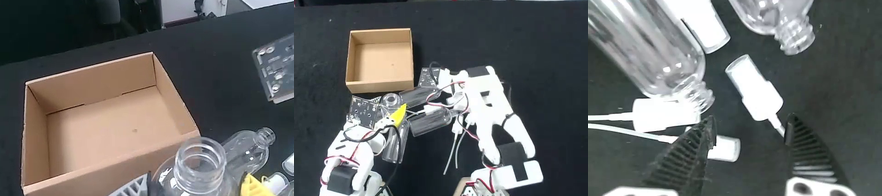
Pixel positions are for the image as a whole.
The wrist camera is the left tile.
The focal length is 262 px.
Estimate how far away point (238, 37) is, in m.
0.447
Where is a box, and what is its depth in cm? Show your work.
Pixel: (116, 181)
Opposite edges: (22, 156), (181, 99)
Size in the image = √((181 - 22)² + (156 - 99)²) = 169 px
Physical size ≈ 16.6 cm
Distance from the camera = focal length · physical size / size in the image = 262 · 16.6 / 169 = 25.7 cm
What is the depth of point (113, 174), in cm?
23.3
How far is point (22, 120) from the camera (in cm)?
35.8
